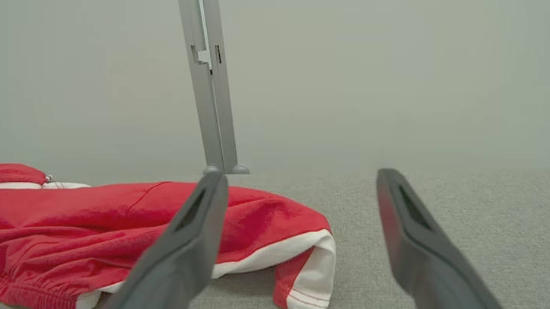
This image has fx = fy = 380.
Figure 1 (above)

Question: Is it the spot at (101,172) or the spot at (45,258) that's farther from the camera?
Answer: the spot at (101,172)

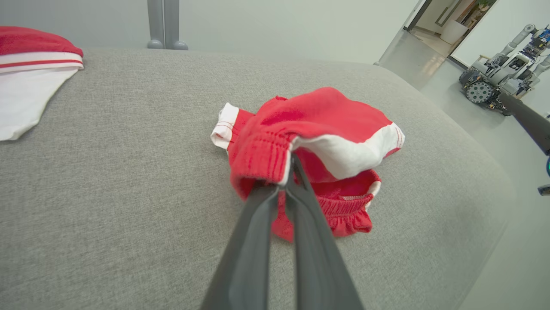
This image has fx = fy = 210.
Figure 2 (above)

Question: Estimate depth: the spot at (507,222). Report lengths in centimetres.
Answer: about 32.0 centimetres

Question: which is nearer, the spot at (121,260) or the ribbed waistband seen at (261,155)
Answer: the ribbed waistband seen at (261,155)

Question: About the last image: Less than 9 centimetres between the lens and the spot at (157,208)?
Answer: no

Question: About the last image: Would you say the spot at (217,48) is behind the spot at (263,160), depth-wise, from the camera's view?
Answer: yes

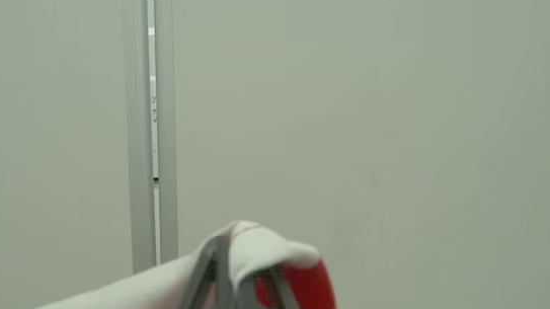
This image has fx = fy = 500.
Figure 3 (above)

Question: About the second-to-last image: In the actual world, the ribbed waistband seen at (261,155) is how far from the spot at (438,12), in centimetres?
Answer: about 529.9 centimetres

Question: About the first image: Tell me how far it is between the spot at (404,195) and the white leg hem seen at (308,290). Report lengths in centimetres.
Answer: about 20.1 centimetres

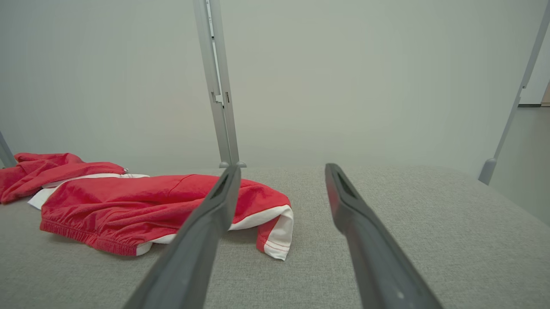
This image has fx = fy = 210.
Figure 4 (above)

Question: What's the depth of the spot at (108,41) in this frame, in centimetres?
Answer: about 67.8 centimetres

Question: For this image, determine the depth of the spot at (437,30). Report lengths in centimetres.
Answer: about 60.4 centimetres

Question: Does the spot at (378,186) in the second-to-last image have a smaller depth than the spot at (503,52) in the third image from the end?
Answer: yes

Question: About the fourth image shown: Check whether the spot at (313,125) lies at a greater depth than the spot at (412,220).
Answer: yes

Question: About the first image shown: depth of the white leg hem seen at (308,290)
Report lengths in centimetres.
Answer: about 27.4 centimetres

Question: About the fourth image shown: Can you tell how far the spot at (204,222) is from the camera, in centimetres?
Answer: about 7.6 centimetres

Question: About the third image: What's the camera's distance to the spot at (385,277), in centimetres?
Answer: about 75.3 centimetres

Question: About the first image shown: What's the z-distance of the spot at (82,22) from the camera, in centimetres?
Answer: about 76.1 centimetres

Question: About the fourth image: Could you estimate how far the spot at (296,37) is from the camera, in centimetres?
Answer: about 63.9 centimetres

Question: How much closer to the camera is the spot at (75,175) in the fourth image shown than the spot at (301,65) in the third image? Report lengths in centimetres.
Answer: 35.7 centimetres

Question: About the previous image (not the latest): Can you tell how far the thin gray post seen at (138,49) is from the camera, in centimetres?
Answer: about 82.0 centimetres

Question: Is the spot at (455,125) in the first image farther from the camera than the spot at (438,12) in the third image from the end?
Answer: no

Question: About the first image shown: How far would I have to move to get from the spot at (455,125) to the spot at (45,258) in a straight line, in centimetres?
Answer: about 71.8 centimetres

